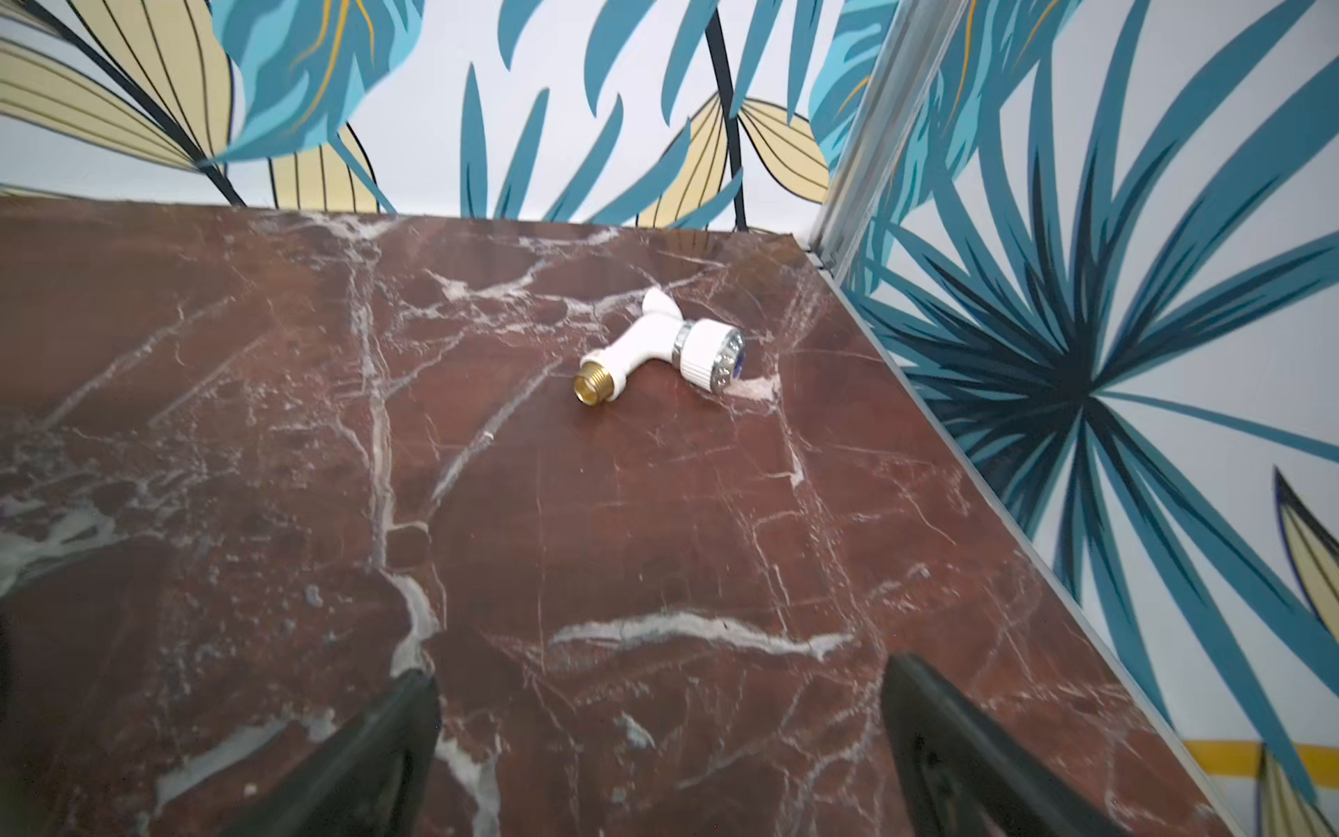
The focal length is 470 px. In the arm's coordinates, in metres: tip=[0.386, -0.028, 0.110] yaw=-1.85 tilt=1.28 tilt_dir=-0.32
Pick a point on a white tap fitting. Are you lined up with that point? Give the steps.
White tap fitting: at (694, 344)
Spot straight below the gripper: (617, 787)
Offset right in the image ≈ 0.029 m
Offset up in the image ≈ 0.192 m
Image right, in the arm's axes = (cos(yaw), sin(yaw)) = (cos(-1.85), sin(-1.85)) = (-0.276, -0.961)
Image up, in the arm's axes = (-sin(yaw), cos(yaw)) = (0.961, -0.276)
Move = offset right · image right + offset up · image up = 0.029 · (-0.276, -0.961) + 0.192 · (0.961, -0.276) = (0.177, -0.081) m
Target = tip + move = (0.386, -0.028) + (0.177, -0.081) = (0.563, -0.109) m
Distance to move = √(0.177² + (-0.081)²) = 0.195 m
Lined up (within 0.02 m)? 0.195 ≥ 0.02, so no
